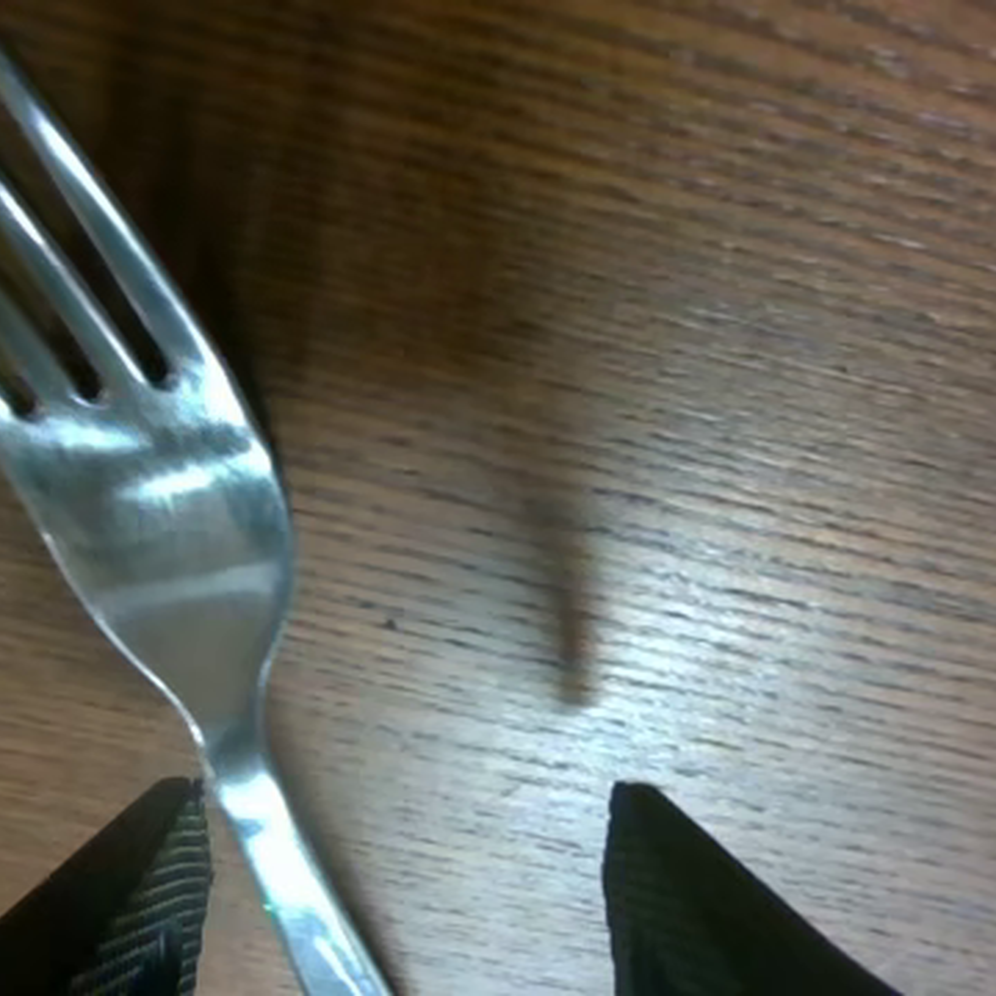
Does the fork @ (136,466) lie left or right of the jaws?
left
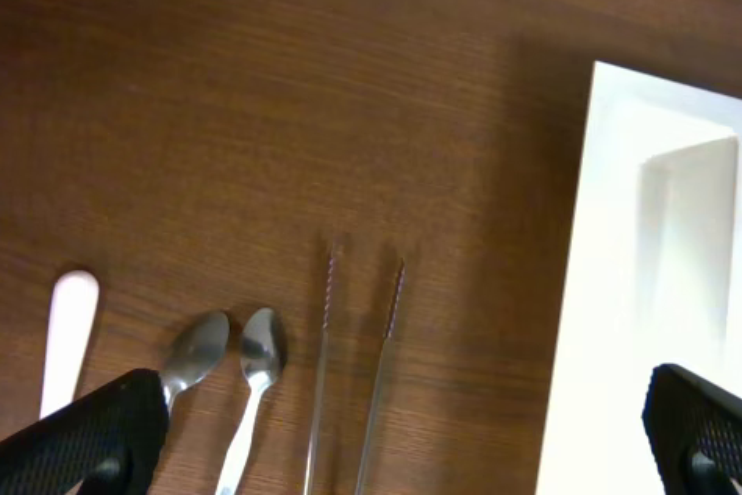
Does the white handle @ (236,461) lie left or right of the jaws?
left
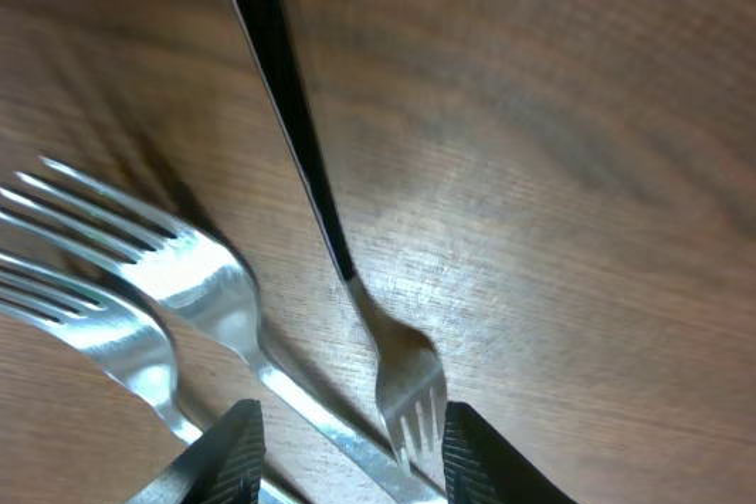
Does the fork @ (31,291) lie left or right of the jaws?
left
